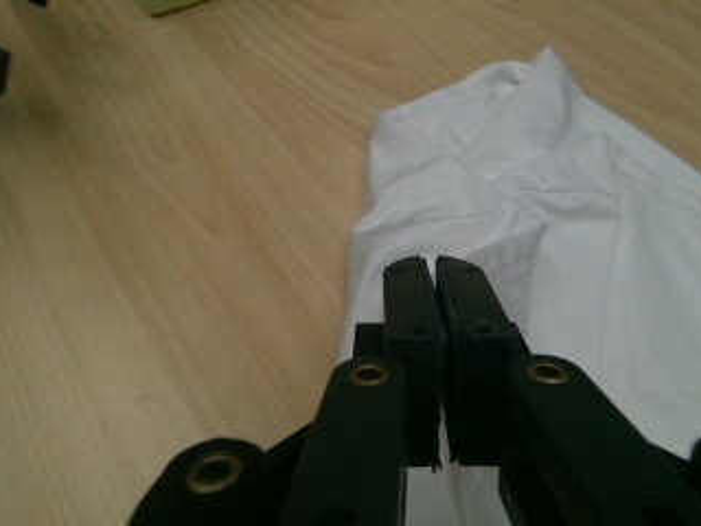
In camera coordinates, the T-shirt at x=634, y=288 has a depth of 18.9 centimetres.
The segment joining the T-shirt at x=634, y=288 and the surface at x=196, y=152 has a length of 20.4 centimetres.
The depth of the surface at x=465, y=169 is 21.1 centimetres.
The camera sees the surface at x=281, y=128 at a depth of 23.8 centimetres.
